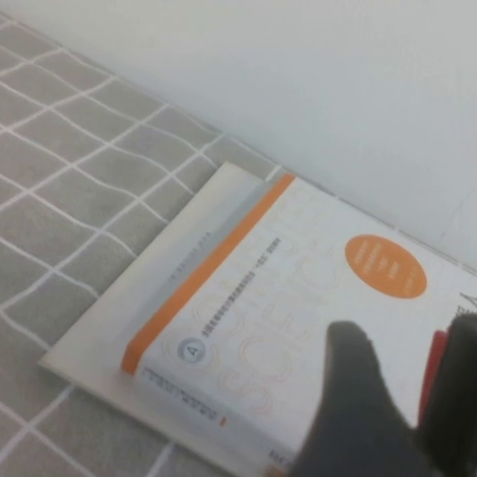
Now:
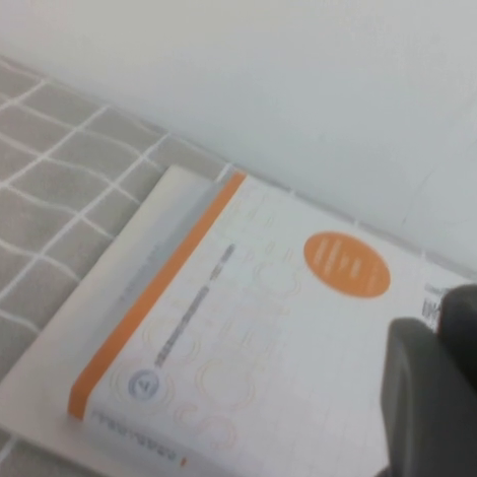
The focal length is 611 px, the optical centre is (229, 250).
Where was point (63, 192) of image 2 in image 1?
[125, 177]
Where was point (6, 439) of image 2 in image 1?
[65, 385]
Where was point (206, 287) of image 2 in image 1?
[252, 273]
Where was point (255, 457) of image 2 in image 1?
[289, 424]
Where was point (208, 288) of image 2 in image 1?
[254, 274]
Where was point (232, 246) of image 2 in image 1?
[278, 239]
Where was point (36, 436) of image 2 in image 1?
[91, 386]
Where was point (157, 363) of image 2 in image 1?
[204, 334]
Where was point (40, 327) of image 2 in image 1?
[99, 292]
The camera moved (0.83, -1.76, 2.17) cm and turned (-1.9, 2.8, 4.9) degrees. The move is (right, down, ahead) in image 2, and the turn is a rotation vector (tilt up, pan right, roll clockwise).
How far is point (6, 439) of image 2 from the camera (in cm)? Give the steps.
Same point in image 1: (65, 385)
Lens distortion: small
Without the rotation = (65, 385) rotated by (1.9, -2.8, -4.9) degrees = (45, 380)
Shift in y = 380 - 439 = -59 px
Pixels from centre = 380 - 250 = 130 px
Depth = (focal length * move down - pixels from centre * move ahead) / shift = (611 * (-1.76) - 130 * 2.17) / (-59) = (-1075.36 - 282.1) / (-59) = -1357.46 / (-59) = 23.0 cm
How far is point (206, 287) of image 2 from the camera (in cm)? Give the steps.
Same point in image 1: (252, 273)
Lens distortion: small
Without the rotation = (252, 273) rotated by (1.9, -2.8, -4.9) degrees = (223, 252)
Shift in y = 252 - 287 = -35 px
Pixels from centre = 252 - 250 = 2 px
Depth = (focal length * move down - pixels from centre * move ahead) / shift = (611 * (-1.76) - 2 * 2.17) / (-35) = (-1075.36 - 4.34) / (-35) = -1079.7 / (-35) = 30.8 cm
